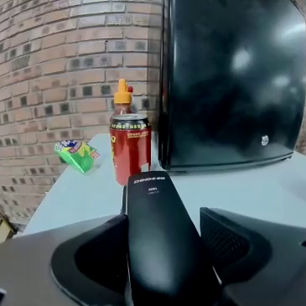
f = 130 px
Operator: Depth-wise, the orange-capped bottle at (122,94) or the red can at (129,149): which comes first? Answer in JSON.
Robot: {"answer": "red can"}
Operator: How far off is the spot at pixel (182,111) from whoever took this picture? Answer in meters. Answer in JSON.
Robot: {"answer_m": 0.183}
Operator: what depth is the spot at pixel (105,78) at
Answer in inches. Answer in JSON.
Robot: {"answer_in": 18.3}
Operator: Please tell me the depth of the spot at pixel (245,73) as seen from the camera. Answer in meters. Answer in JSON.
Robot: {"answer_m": 0.159}
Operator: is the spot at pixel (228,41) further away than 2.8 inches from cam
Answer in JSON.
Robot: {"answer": true}
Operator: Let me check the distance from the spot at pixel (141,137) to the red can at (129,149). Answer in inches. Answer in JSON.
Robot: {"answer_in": 1.0}
